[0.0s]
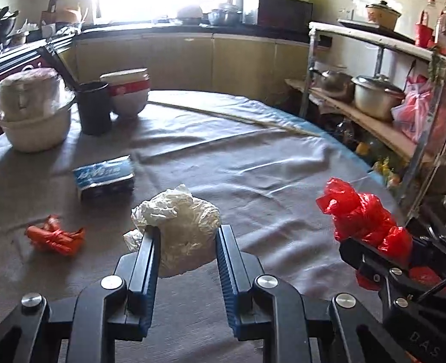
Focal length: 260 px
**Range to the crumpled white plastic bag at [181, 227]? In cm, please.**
11.9 cm

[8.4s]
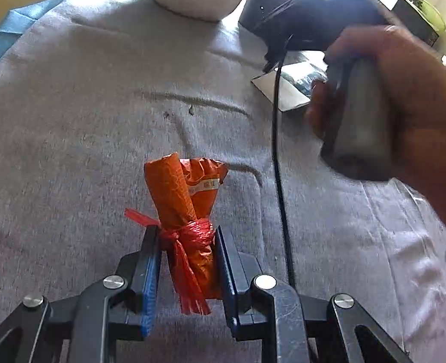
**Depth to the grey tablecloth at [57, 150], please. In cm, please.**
14.5 cm

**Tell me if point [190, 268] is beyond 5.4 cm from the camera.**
yes

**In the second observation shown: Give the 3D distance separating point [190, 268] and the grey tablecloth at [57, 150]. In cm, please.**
11.6 cm

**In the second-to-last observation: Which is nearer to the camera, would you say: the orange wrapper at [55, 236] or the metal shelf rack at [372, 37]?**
the orange wrapper

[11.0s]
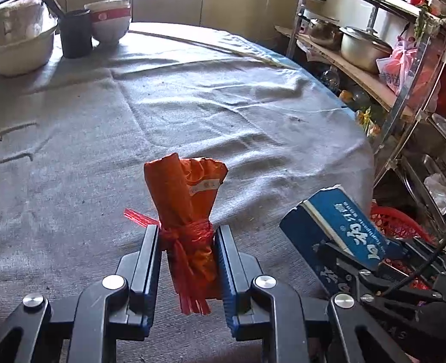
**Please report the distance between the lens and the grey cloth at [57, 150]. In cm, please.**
28.0 cm

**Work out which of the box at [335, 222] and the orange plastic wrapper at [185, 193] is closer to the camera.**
the orange plastic wrapper

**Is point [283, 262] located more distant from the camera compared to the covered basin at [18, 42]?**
no

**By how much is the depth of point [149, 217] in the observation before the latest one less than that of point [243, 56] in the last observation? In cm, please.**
44.5 cm

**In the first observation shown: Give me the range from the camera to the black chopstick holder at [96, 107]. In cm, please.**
49.5 cm

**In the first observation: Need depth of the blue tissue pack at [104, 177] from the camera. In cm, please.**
34.3 cm

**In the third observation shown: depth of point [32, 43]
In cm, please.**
36.4 cm

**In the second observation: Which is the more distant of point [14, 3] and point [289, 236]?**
point [14, 3]

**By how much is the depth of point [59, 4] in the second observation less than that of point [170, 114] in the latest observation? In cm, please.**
13.4 cm

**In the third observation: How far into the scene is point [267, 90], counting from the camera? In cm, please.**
47.0 cm

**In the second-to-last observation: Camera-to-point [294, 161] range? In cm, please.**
24.1 cm

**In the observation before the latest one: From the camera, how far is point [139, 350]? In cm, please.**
10.7 cm

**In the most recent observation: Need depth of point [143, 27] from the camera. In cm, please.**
65.9 cm

